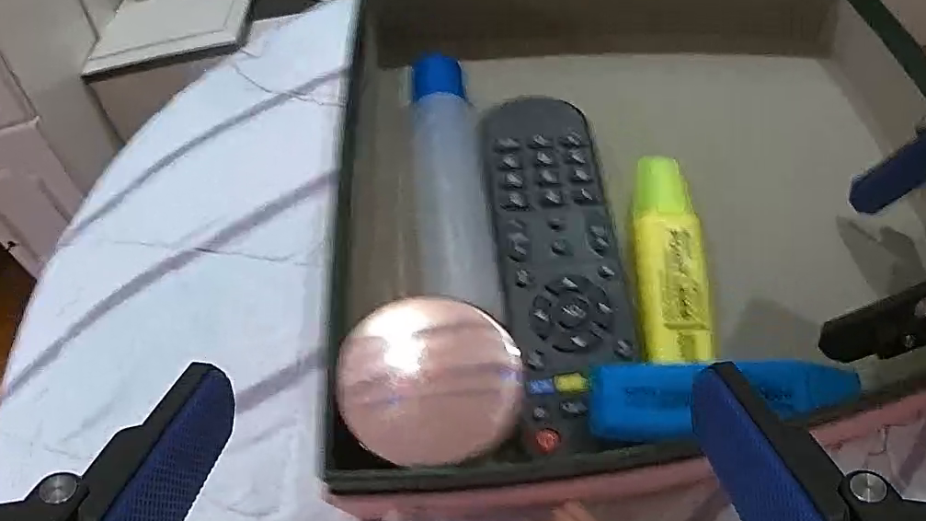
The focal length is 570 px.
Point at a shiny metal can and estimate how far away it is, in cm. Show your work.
Location: (430, 383)
Endpoints: (336, 382), (522, 382)
Apparent size = 522 − 336 = 186 px
Actual size ≈ 4.5 cm
Depth = focal length × actual size / apparent size = 570 × 4.5 / 186 = 13.8 cm
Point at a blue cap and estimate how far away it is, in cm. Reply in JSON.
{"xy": [439, 77], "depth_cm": 23.6}
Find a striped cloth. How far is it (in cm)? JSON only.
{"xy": [177, 244], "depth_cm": 21.7}
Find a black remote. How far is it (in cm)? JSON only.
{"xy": [553, 206], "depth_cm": 20.1}
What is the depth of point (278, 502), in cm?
15.4
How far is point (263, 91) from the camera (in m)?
0.275
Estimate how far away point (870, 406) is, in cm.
11.4
